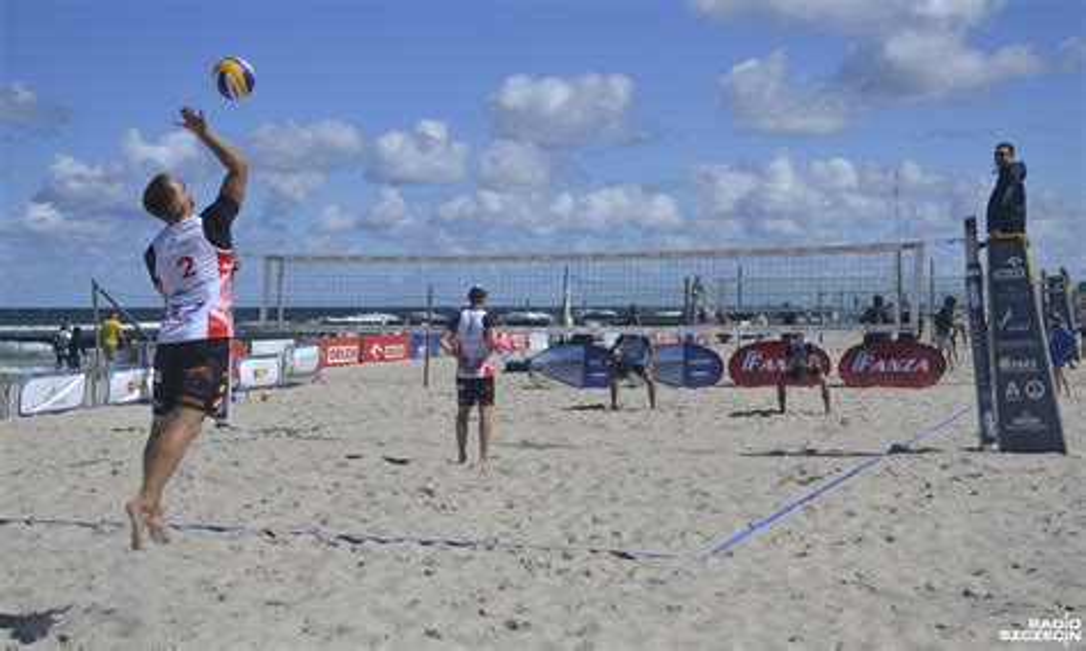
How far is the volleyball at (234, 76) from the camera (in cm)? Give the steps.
Edges: (212, 78), (256, 78)
Physical size ≈ 20.9 cm
Apparent size = 256 - 212 = 44 px
Focal length ≈ 1130 px
Distance = focal length · physical size / apparent size = 1130 · 20.9 / 44 = 536.8 cm
